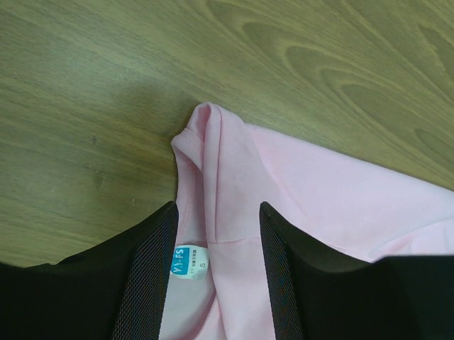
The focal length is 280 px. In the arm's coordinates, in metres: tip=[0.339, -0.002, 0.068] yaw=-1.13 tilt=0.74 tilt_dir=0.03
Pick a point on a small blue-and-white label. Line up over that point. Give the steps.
Small blue-and-white label: pixel (191, 261)
Where the gripper would land: (196, 186)
Offset right in the picture ~ -0.005 m
Offset up in the picture ~ -0.057 m
Picture right, in the arm's axes = (cos(yaw), sin(yaw)) = (cos(-1.13), sin(-1.13)) = (0.427, -0.904)
Picture up, in the arm's axes = (-sin(yaw), cos(yaw)) = (0.904, 0.427)
Move = offset right * picture right + offset up * picture up = -0.005 * (0.427, -0.904) + (-0.057) * (0.904, 0.427) = (-0.054, -0.020) m
Goal = tip + move = (0.339, -0.002) + (-0.054, -0.020) = (0.285, -0.022) m
Length of the move = sqrt((-0.054)**2 + (-0.020)**2) = 0.058 m
Already lined up (within 0.02 m)? 0.058 >= 0.02, so no
